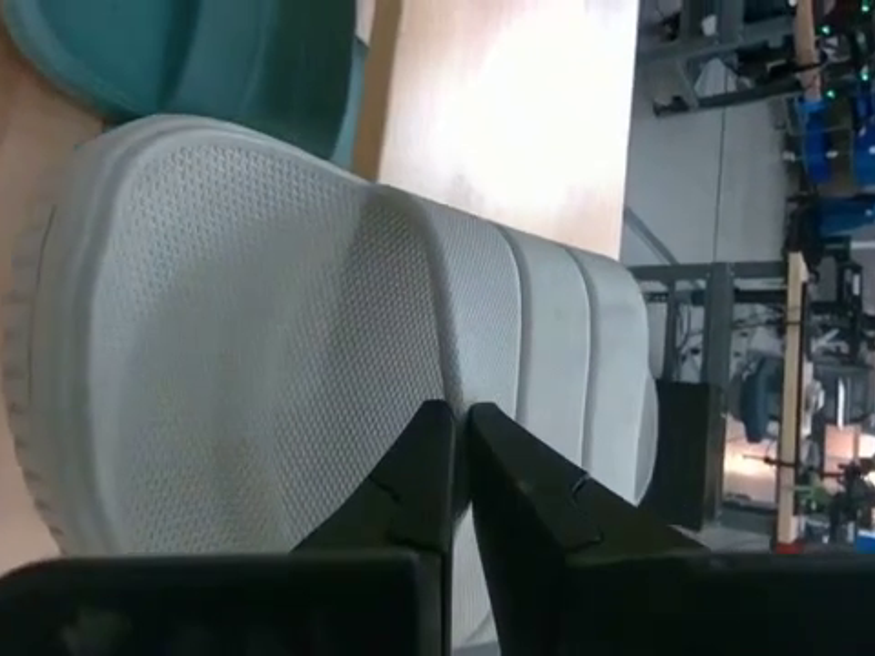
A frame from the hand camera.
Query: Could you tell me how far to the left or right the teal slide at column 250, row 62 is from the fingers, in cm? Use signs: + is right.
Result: -7.9
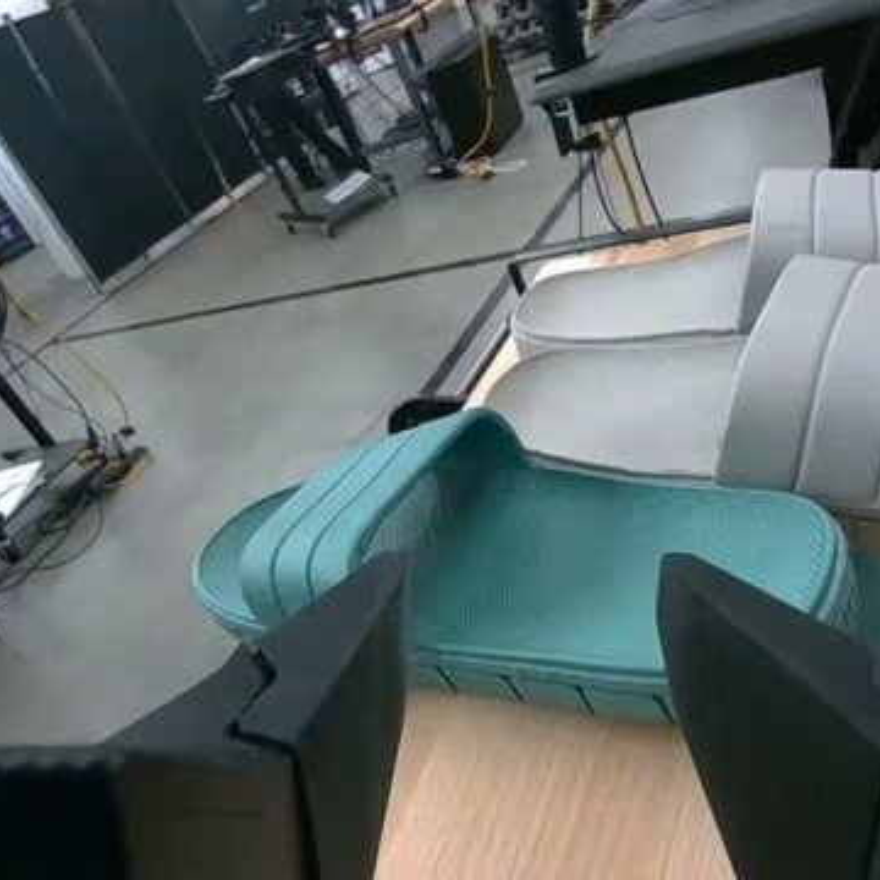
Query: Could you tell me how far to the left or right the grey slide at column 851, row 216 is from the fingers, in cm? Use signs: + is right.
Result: +14.7
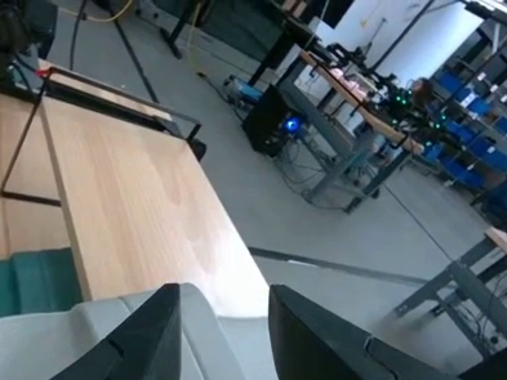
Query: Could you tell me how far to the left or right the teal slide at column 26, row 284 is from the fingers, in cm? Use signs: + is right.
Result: -16.8
